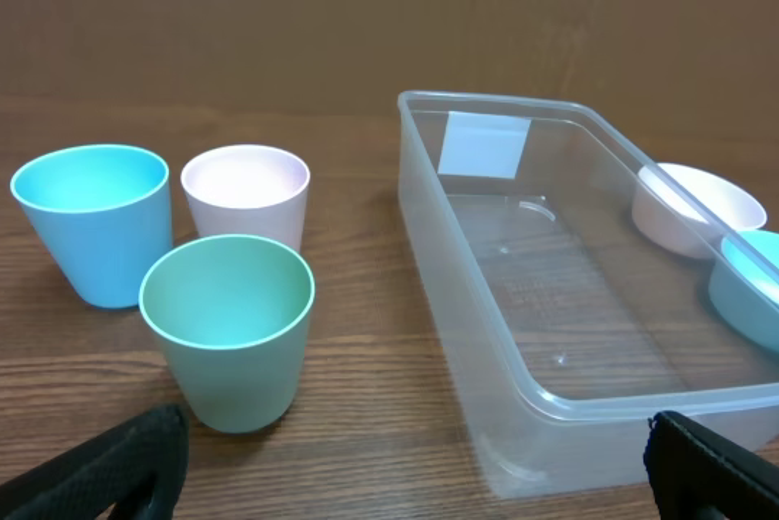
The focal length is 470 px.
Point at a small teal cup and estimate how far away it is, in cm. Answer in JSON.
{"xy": [91, 192], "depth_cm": 29.7}
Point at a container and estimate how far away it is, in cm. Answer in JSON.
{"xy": [590, 344], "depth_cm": 34.0}
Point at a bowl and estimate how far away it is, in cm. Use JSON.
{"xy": [671, 223], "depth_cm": 33.6}
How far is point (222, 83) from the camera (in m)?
0.54
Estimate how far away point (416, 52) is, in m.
0.56
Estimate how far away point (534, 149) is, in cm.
45.4
